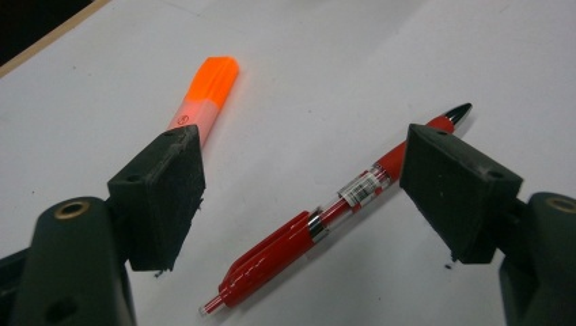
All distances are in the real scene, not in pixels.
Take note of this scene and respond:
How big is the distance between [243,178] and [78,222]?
0.314 feet

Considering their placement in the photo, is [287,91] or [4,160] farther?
[4,160]

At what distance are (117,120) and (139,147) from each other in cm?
4.1

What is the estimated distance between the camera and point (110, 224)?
6.7cm

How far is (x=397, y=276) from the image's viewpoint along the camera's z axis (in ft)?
0.377

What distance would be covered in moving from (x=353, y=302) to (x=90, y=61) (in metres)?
0.305

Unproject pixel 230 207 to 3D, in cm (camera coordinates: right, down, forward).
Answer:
(-3.0, 2.2, 15.1)

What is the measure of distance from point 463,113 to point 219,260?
0.439 feet

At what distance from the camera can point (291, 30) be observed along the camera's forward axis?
217 millimetres

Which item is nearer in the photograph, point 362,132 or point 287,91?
point 362,132

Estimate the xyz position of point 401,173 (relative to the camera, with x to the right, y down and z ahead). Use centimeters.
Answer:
(4.1, 0.3, 10.7)

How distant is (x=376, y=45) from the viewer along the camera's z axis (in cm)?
18.5

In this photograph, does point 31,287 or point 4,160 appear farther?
point 4,160

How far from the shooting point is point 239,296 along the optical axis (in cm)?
12.0

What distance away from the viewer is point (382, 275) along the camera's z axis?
0.116 metres

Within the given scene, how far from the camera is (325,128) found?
162 mm

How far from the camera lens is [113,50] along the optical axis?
10.80 inches
